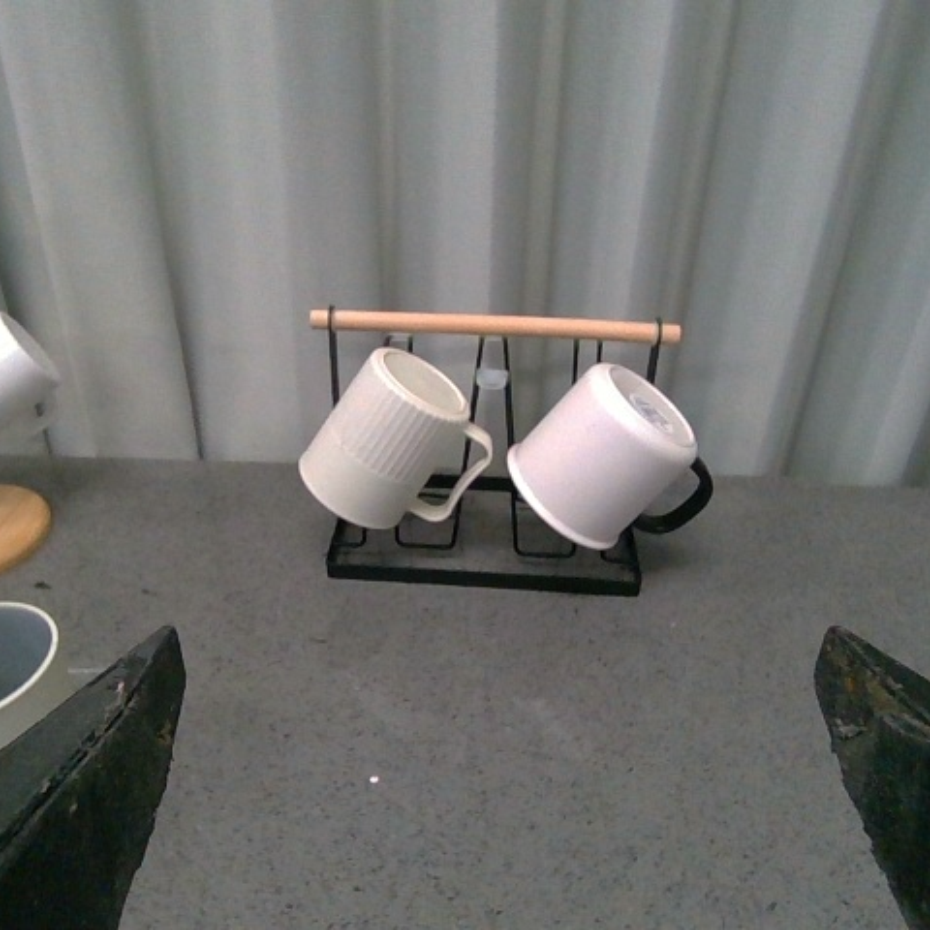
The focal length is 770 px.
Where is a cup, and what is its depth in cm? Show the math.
Position in the image: (402, 415)
Edges: (352, 523), (449, 377)
Apparent size = sqrt((449 - 352)^2 + (523 - 377)^2) = 175 px
True size ≈ 11.8 cm
Depth = focal length * true size / apparent size = 770 * 11.8 / 175 = 51.9 cm
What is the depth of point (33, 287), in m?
0.64
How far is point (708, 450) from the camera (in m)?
0.71
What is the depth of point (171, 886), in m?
0.36
